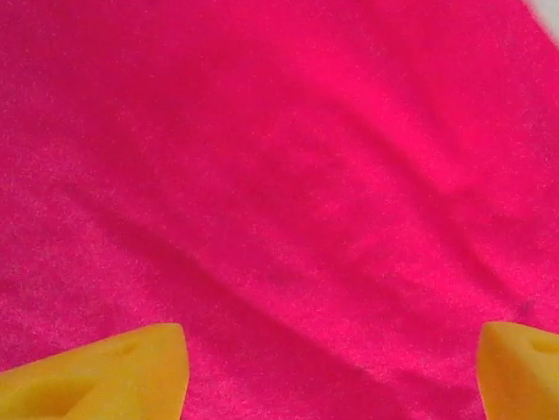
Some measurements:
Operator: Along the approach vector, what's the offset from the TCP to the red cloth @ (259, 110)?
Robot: 4.1 in forward.
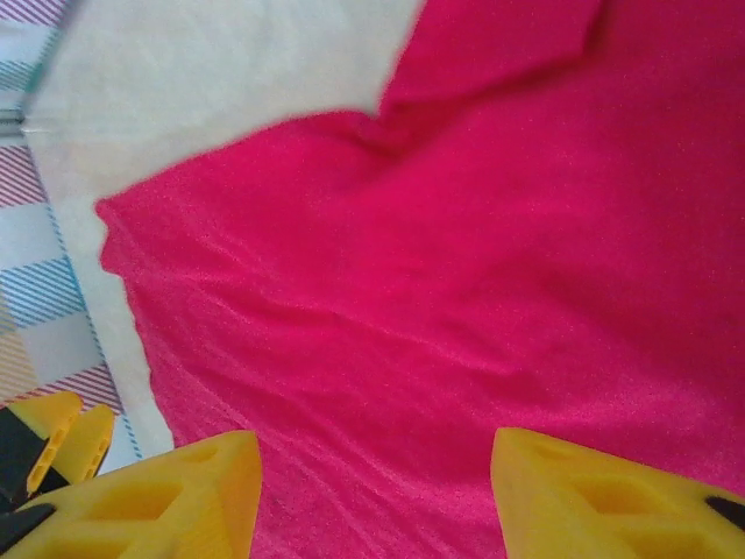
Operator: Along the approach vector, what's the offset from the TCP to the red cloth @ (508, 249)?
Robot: 4.5 in forward.
